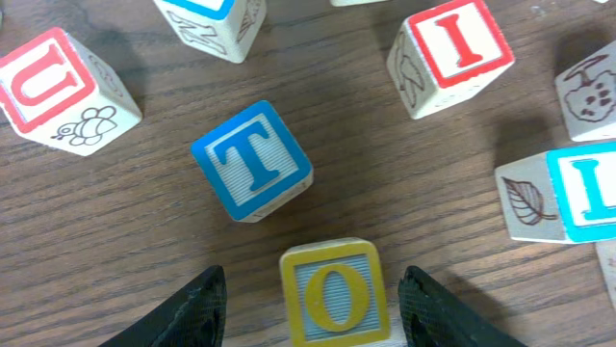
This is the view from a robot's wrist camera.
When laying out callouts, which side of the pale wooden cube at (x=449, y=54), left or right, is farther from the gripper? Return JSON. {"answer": "right"}
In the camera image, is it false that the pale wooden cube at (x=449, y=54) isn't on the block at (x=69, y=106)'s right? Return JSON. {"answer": "yes"}
